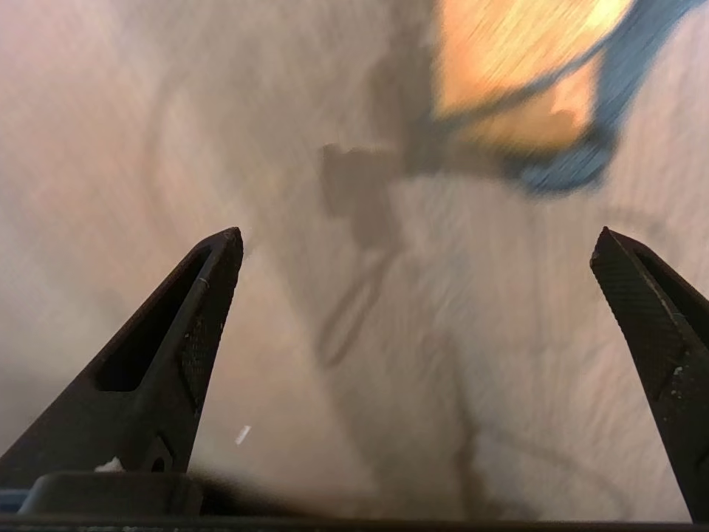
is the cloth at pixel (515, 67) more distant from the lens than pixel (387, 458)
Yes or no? No.
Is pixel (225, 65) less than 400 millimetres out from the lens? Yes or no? Yes.
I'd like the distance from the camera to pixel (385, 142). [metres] It's roughly 0.216 metres from the lens.
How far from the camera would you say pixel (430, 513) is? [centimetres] It's 47.3 centimetres away.
